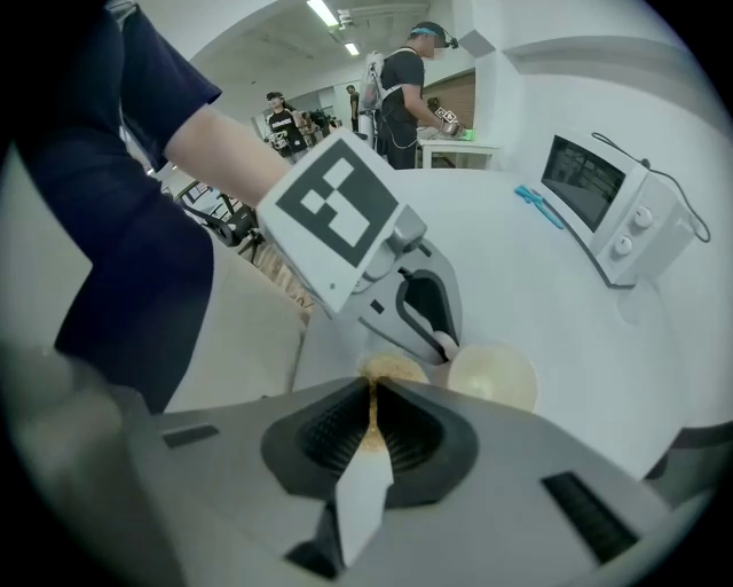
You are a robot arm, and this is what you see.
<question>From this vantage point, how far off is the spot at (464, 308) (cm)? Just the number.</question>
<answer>25.1</answer>
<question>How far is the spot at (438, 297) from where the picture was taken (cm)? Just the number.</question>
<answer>15.7</answer>
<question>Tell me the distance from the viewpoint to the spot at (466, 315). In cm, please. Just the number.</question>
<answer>24.5</answer>
